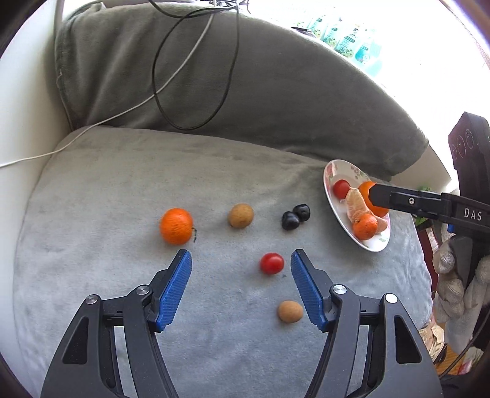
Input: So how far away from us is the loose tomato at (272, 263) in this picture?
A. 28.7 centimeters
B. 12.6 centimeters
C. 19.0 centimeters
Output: C
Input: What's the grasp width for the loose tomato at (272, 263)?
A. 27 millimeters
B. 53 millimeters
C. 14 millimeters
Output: A
